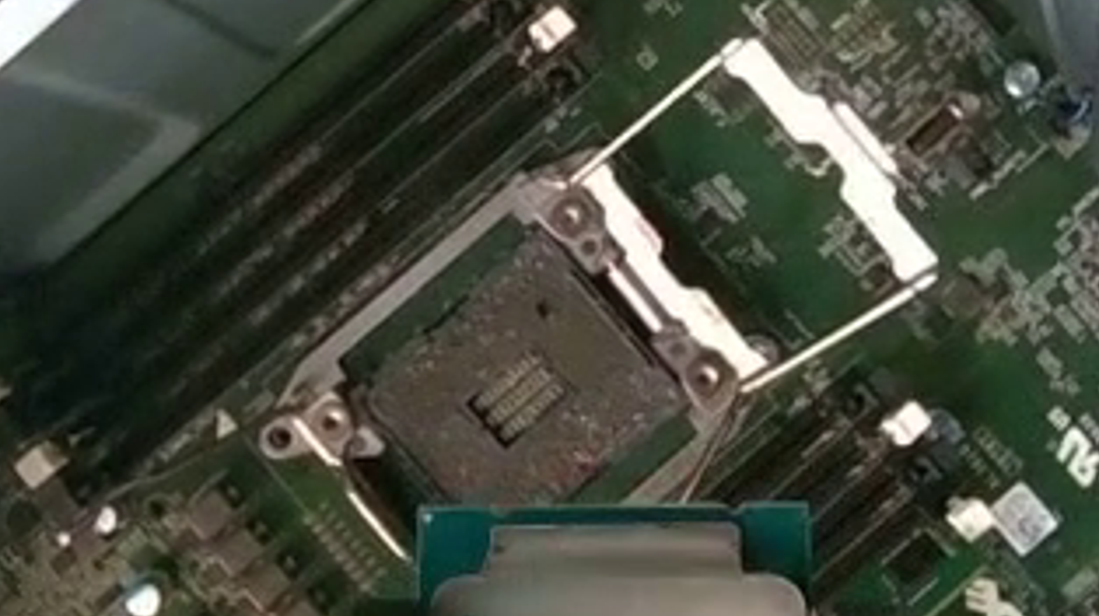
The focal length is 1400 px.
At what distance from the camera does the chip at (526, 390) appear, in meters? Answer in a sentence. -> The chip at (526, 390) is at a depth of 0.312 meters.
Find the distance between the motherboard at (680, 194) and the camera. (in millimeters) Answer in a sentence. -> The motherboard at (680, 194) sits 318 millimeters from the camera.
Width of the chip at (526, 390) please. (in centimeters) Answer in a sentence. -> The real-world width of the chip at (526, 390) is close to 5.6 centimeters.
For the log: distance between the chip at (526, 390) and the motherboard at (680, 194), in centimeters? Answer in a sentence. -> The chip at (526, 390) and the motherboard at (680, 194) sit about 5.6 centimeters from each other.
